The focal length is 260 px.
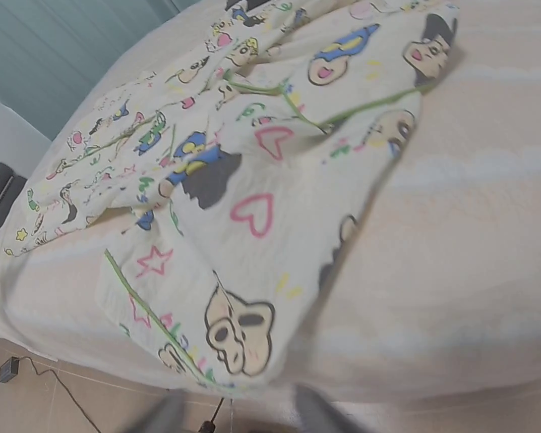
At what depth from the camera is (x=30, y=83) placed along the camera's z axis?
4.718ft

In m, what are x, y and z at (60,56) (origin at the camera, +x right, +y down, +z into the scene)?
(-1.416, -1.202, 1.361)

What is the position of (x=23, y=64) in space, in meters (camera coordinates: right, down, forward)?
(-1.744, -1.226, 1.297)

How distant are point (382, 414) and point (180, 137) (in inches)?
20.89

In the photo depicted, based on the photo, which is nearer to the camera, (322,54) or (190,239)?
(190,239)

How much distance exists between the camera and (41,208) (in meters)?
0.318

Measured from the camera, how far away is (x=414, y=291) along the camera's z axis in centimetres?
10.0

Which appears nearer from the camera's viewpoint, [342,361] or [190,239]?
[342,361]

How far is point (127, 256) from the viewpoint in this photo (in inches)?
6.20

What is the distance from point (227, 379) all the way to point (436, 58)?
0.704 ft

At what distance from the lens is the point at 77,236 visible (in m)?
0.220

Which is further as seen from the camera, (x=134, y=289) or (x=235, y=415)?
(x=235, y=415)

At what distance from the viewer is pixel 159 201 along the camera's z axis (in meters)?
0.163

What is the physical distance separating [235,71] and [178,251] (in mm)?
200

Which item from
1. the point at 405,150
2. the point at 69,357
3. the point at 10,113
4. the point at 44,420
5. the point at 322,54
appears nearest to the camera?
the point at 405,150

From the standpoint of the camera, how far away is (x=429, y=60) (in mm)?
139

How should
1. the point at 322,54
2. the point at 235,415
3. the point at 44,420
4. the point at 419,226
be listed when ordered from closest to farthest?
the point at 419,226 < the point at 322,54 < the point at 235,415 < the point at 44,420

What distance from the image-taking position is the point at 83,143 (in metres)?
0.393

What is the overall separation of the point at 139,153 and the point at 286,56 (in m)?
0.176

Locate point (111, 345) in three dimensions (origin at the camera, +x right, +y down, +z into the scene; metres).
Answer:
(-0.133, 0.106, 0.176)

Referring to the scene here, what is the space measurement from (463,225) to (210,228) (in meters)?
0.116

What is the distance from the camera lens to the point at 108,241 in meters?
0.190

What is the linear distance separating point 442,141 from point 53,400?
4.096 ft
